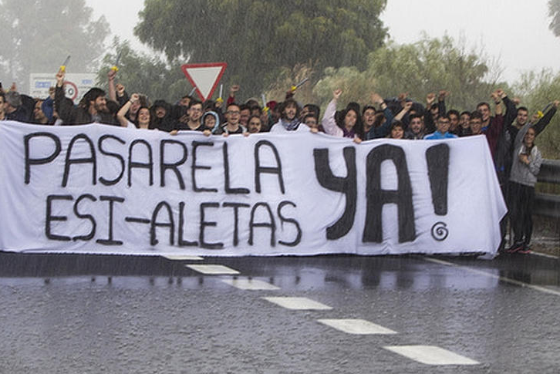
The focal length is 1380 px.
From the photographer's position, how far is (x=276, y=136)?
14604 millimetres

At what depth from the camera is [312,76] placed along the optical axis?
72.7 m

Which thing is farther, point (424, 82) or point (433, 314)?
point (424, 82)

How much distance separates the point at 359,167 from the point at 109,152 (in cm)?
264

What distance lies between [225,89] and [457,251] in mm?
56439

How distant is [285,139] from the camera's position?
1459 cm

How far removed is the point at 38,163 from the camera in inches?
552

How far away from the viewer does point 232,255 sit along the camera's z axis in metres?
13.8

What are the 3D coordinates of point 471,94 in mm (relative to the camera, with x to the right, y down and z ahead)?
(6530, -3161, 47158)

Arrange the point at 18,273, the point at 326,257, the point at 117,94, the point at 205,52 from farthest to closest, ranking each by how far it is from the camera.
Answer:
the point at 205,52, the point at 117,94, the point at 326,257, the point at 18,273

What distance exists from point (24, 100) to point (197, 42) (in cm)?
5816

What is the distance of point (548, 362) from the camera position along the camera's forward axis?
7.78 m

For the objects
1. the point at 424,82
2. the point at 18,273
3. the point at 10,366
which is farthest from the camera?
the point at 424,82

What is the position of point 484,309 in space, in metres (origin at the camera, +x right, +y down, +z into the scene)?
(1.46, 0.88, 9.99)

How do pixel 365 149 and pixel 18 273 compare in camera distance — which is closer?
pixel 18 273

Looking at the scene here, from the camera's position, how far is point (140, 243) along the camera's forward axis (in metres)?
13.8

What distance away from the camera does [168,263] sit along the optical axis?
12.9 m

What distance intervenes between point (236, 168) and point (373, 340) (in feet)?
20.1

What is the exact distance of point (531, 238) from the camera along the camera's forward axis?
16.8m

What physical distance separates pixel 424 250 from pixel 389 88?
43192mm

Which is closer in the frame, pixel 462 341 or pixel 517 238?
pixel 462 341

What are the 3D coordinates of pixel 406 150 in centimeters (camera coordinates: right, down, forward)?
(134, -39, 1473)

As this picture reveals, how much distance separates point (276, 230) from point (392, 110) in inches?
145
